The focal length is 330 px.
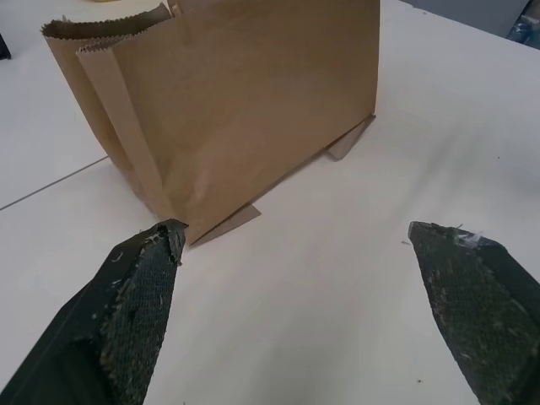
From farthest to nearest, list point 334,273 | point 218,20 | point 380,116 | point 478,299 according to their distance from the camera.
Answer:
1. point 380,116
2. point 334,273
3. point 218,20
4. point 478,299

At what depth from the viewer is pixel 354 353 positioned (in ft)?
0.63

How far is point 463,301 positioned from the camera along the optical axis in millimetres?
76

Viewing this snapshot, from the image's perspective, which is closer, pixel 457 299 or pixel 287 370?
pixel 457 299

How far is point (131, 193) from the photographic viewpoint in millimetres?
255

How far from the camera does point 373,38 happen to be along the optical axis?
0.883 feet

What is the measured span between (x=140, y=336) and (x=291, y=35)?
0.646 feet

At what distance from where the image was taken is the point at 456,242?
0.08 m

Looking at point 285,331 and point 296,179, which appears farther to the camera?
point 296,179

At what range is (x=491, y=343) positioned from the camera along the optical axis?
6.7 cm

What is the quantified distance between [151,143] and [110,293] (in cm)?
12.6

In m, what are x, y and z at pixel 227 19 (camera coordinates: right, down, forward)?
(-0.023, -0.098, 0.176)

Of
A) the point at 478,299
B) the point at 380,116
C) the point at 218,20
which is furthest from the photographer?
the point at 380,116

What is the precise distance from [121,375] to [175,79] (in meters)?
0.15

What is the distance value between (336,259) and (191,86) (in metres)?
0.15

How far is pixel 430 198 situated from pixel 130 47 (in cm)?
24.8

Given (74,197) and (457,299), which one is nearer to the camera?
(457,299)

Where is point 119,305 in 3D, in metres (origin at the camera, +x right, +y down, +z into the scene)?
(-0.028, 0.019, 0.063)

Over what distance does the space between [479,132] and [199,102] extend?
0.31m

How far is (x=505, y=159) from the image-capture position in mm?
326

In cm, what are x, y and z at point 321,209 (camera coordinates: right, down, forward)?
(4.1, 0.4, 26.2)

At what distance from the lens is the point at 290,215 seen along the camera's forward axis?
256 millimetres

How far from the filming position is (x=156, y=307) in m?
0.08
